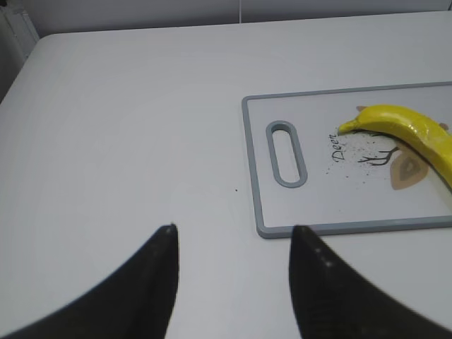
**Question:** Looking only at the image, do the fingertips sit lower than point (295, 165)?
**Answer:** Yes.

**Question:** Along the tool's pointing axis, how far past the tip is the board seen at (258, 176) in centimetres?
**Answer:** The fingertips would draw even with the board seen at (258, 176) after a forward move of 28.7cm.

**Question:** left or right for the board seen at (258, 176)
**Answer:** Aligning the TCP with the board seen at (258, 176) requires a shift to the right.

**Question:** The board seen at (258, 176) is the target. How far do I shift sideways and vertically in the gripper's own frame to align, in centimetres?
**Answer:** To center the board seen at (258, 176) on the tool axis, the gripper moves 3.4cm right and 9.5cm down.

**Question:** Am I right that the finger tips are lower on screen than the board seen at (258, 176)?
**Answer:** Yes.

